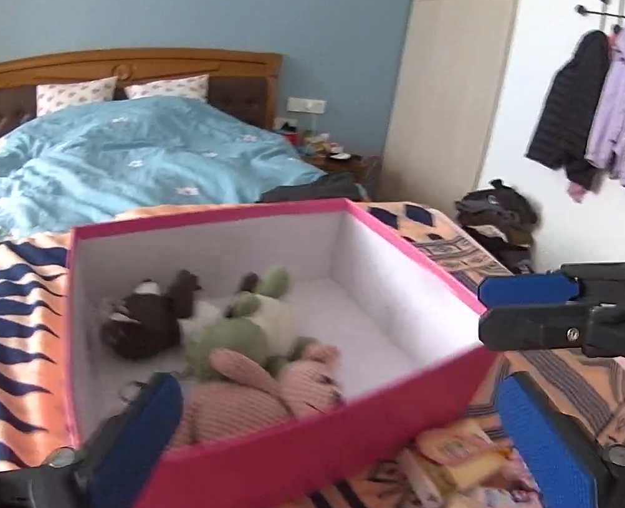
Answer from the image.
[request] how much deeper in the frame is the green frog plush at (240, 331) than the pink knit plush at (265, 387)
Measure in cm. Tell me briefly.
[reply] Something like 4.5 cm.
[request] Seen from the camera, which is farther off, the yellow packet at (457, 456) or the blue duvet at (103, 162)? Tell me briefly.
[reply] The blue duvet, it's more distant.
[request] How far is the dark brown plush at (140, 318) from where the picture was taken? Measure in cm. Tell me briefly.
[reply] It's 28.9 cm away.
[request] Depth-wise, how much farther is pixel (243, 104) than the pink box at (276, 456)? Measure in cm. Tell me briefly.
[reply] by 183.0 cm
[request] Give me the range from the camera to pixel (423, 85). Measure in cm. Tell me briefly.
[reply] Roughly 214.3 cm from the viewpoint.
